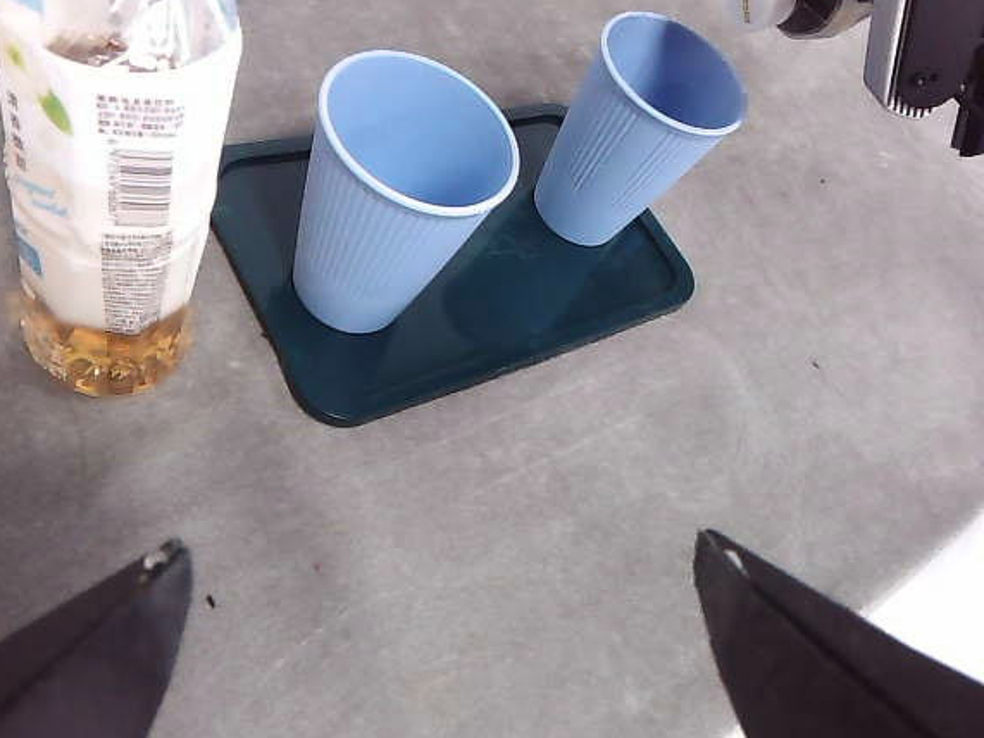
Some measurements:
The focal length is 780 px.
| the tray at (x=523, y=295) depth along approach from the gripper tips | 31.1 cm. |
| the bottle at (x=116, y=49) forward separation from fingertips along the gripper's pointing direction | 10.1 cm. |
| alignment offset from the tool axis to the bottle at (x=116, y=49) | Left 8.1 cm / up 7.7 cm. |
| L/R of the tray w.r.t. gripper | Right. |
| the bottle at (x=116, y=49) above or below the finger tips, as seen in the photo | Above. |
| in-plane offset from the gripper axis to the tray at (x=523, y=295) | Right 4.2 cm / down 4.1 cm. |
